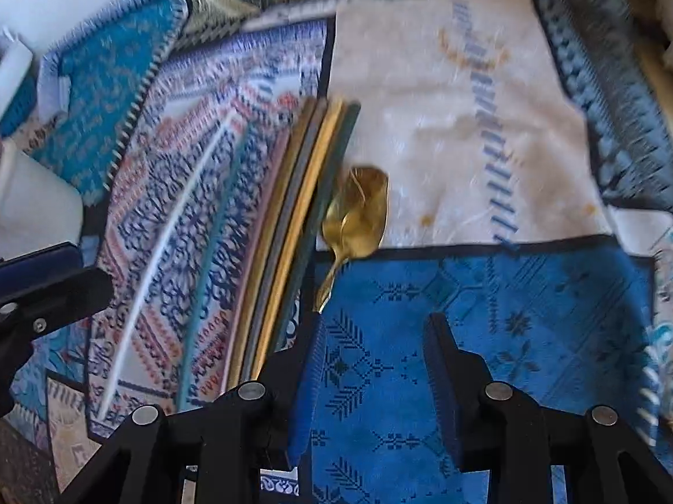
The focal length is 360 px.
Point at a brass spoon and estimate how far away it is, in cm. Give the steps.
Pixel: (356, 216)
Edge pixels: (322, 231), (376, 249)
Apparent span = sqrt((376 - 322)^2 + (249 - 231)^2) = 57 px
True span ≈ 3.0 cm
Depth = focal length * true span / apparent span = 360 * 3.0 / 57 = 18.9 cm
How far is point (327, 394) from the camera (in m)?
0.16
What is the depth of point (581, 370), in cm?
14.6
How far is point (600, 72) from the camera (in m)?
0.20
